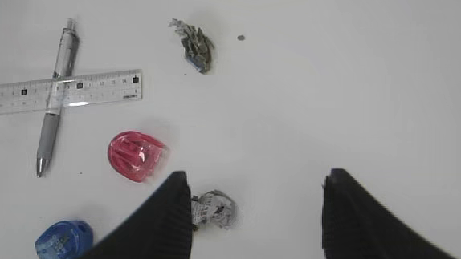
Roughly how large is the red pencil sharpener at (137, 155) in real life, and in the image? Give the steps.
True span ≈ 4.3 cm
Opposite edges: (112, 140), (155, 166)
Span in the image = √((155 − 112)² + (166 − 140)²) = 50 px
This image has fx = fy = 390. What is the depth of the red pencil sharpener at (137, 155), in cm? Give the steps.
Depth = focal length × true span ÷ span in the image = 390 × 4.3 ÷ 50 = 33.5 cm
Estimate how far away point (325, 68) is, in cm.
33.4
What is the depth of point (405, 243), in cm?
7.9
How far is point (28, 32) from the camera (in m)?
0.391
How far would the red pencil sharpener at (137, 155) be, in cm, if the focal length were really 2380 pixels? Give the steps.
Depth = focal length × true span ÷ span in the image = 2380 × 4.3 ÷ 50 = 204.7 cm
